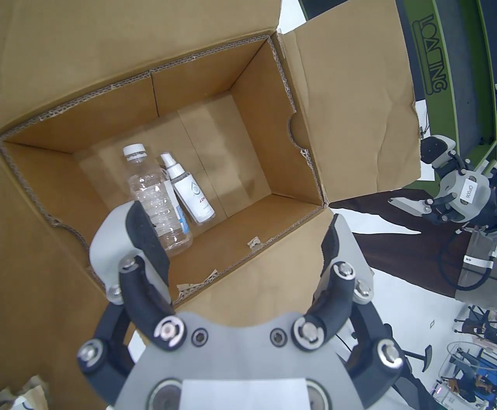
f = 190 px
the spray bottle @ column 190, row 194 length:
5 in.
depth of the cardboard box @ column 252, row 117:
13 in.
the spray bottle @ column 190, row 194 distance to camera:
13 in.
